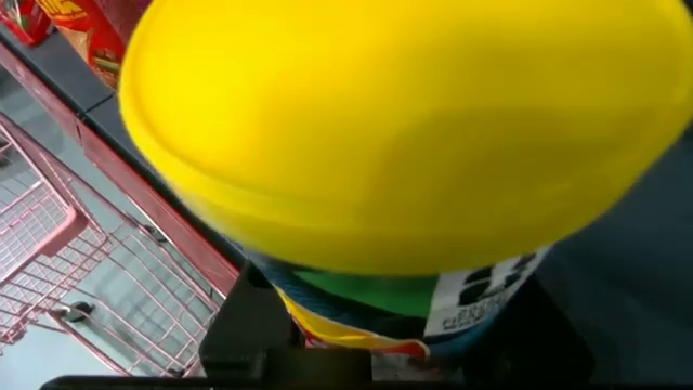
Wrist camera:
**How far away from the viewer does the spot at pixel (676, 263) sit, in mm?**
224 mm.

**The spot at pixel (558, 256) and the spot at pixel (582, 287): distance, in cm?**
2.2 cm.

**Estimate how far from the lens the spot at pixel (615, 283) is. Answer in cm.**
22.0 cm.

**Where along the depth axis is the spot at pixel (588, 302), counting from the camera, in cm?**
21.6 cm.

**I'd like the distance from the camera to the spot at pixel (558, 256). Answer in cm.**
23.2 cm.

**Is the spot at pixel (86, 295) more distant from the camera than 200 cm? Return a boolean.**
False

